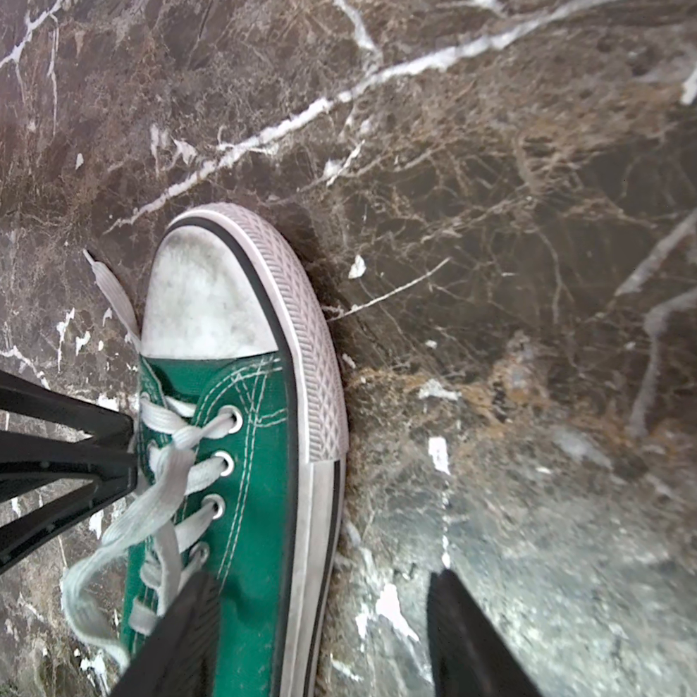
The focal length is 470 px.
Q1. Gripper shoves the scuffed white toe cap @ (203, 309) sideways, camera view: which way does it go, right or left?
A1. left

Q2. Would telling the robot to swing its gripper leftward in the camera frame send it away from it or toward it, with respect to the scuffed white toe cap @ (203, 309)?
A2. toward it

Q3. Would the centre of the photo get closer to the sneaker if the sneaker were nudged slightly leftward?
A3. no

